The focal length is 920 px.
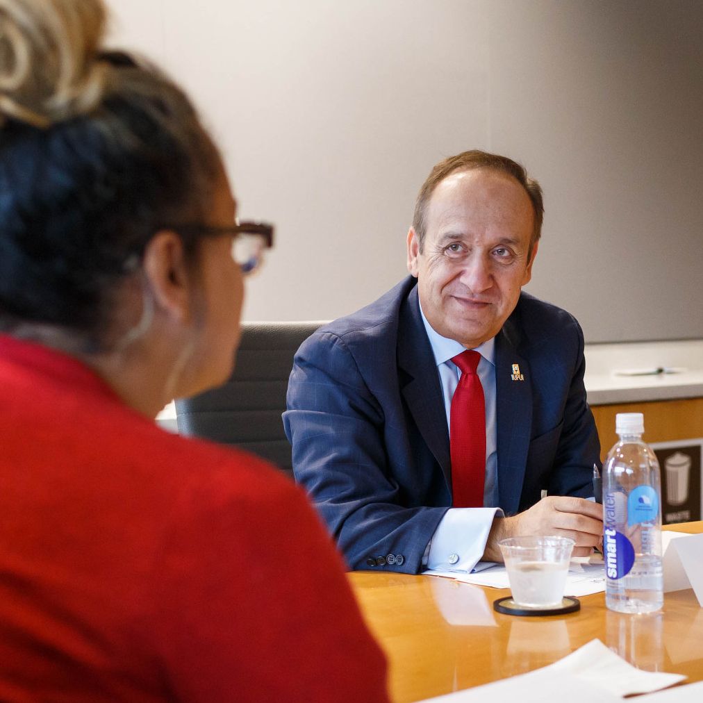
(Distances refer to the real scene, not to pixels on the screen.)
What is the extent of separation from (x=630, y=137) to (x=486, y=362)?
271 cm

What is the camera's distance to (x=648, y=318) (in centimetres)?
429

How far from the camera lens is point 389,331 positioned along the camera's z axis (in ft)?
5.83

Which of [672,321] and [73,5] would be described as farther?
[672,321]

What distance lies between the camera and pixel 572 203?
4.04m

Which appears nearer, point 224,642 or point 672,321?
point 224,642

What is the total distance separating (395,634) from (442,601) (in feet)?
0.52

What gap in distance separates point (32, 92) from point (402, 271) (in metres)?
3.11

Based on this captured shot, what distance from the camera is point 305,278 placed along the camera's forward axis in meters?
3.44

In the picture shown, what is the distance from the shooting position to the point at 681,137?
436cm

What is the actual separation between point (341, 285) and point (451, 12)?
125cm

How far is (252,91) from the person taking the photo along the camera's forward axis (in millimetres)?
3355

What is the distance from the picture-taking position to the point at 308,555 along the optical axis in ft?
1.73

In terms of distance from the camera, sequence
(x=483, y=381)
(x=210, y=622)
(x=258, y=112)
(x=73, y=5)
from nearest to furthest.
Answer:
(x=210, y=622), (x=73, y=5), (x=483, y=381), (x=258, y=112)

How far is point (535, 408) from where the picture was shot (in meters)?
1.88

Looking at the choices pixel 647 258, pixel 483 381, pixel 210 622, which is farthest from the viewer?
pixel 647 258

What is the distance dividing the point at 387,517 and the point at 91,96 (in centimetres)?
104

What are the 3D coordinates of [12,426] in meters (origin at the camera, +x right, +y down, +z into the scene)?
(-0.19, 0.04, 0.52)

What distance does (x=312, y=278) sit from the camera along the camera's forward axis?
3.46 m

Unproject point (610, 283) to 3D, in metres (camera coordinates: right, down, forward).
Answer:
(1.17, -0.31, 4.14)

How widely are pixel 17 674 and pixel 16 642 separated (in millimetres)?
20

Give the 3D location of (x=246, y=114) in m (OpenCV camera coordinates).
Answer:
(-0.38, -0.87, 3.35)
